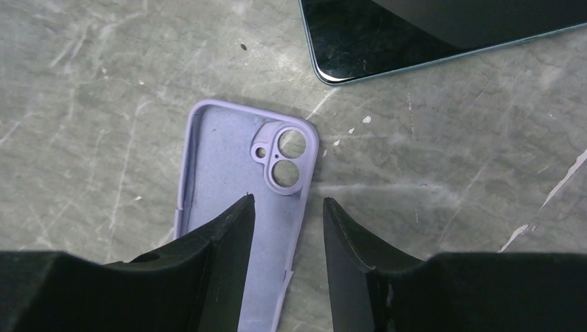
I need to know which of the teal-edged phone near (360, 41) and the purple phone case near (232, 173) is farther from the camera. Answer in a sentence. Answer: Looking at the teal-edged phone near (360, 41) and the purple phone case near (232, 173), the one further back is the purple phone case.
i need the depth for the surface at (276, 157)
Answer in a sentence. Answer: Seen from the camera, the surface at (276, 157) lies at a depth of 17.5 cm.
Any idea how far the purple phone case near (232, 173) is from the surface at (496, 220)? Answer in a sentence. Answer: Taking depth into account, the purple phone case near (232, 173) and the surface at (496, 220) are 15.1 cm apart.
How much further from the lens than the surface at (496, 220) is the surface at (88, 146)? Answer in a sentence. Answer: The range offset of the surface at (88, 146) beyond the surface at (496, 220) is 3.9 cm.
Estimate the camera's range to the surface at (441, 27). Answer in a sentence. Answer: Seen from the camera, the surface at (441, 27) lies at a depth of 14.1 cm.
